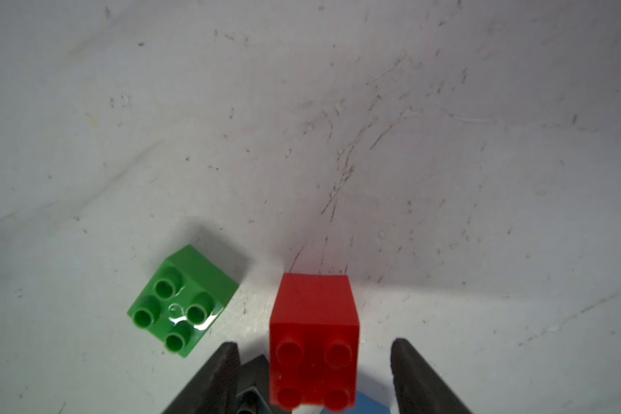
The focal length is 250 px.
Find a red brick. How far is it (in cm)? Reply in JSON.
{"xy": [313, 341], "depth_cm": 8.7}
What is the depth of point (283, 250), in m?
0.123
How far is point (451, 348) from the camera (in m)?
0.129
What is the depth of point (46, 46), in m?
0.110
